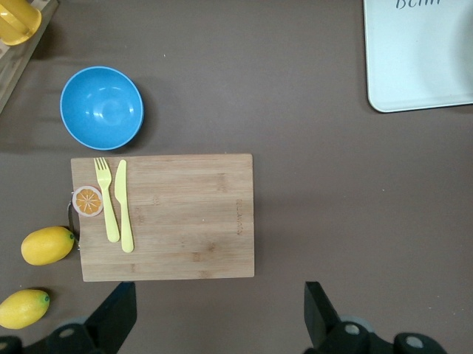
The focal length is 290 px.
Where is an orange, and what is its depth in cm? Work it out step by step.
Position in the image: (87, 202)
Endpoints: (72, 201), (102, 201)
Size in pixels = 102 − 72 = 30 px
Real size ≈ 5.4 cm
Depth = focal length × real size ÷ size in pixels = 290 × 5.4 ÷ 30 = 52.2 cm
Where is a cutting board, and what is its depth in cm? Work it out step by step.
Position in the image: (191, 200)
Endpoints: (79, 219), (253, 215)
Size in pixels = √((253 − 79)² + (219 − 215)²) = 174 px
Real size ≈ 32.3 cm
Depth = focal length × real size ÷ size in pixels = 290 × 32.3 ÷ 174 = 53.8 cm
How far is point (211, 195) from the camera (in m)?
0.530
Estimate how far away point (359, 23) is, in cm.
51.1
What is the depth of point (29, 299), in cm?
51.8
